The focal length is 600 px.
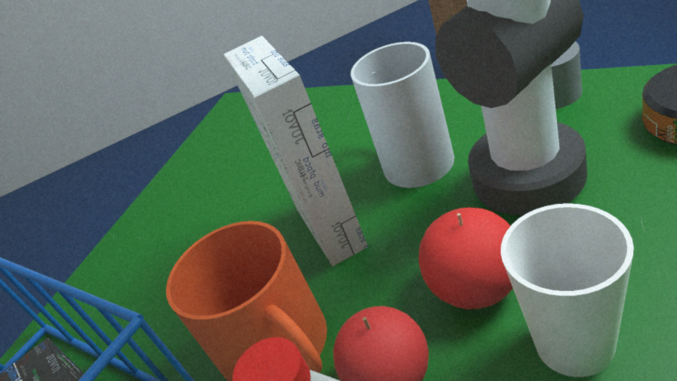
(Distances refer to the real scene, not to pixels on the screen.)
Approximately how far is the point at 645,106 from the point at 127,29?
8.171 feet

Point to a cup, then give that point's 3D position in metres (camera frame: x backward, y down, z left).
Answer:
(570, 264), at (-0.382, 0.047, -0.149)

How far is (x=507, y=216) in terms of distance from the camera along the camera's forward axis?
0.498 m

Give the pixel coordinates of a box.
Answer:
[297, 147]

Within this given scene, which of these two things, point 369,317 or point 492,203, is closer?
point 369,317

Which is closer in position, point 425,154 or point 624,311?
point 624,311

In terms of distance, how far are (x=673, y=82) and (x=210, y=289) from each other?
0.423 meters

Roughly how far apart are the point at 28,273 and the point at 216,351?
0.503ft

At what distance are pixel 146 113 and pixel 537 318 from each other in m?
2.722

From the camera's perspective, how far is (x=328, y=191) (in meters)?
0.475

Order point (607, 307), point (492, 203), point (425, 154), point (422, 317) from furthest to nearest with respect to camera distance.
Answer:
point (425, 154)
point (492, 203)
point (422, 317)
point (607, 307)

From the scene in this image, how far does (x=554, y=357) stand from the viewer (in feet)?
1.211

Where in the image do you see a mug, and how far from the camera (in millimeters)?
(404,113), 510 millimeters

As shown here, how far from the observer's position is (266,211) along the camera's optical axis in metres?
0.606

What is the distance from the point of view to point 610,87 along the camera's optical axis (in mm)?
586

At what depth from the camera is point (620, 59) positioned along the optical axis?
210.7 centimetres

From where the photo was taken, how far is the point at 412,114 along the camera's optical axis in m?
0.512

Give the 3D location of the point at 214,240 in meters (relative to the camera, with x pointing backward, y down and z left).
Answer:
(-0.457, 0.038, 0.095)

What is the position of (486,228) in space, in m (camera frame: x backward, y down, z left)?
(-0.406, 0.026, -0.101)

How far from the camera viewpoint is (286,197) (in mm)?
613
